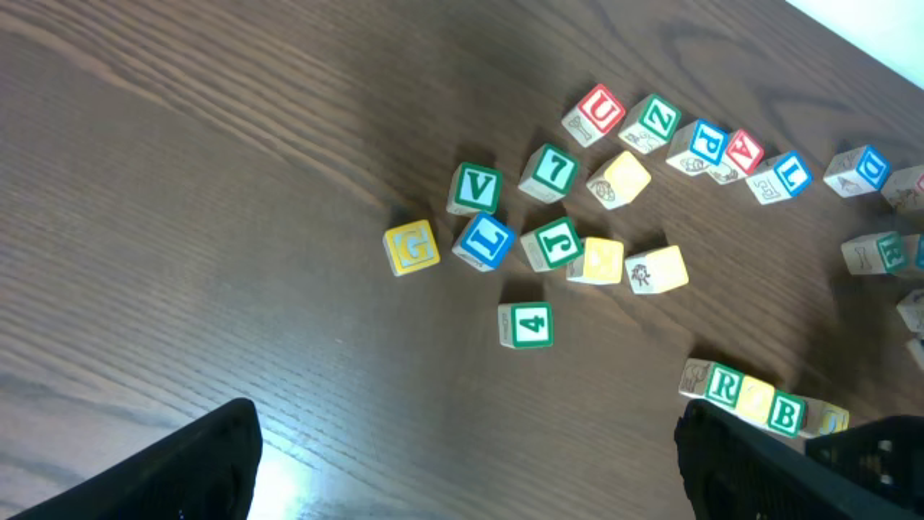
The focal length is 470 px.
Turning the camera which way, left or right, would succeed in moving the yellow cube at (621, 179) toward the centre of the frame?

right

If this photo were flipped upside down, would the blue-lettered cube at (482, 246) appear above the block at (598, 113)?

yes

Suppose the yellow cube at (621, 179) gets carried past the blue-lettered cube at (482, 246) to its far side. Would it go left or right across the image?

left

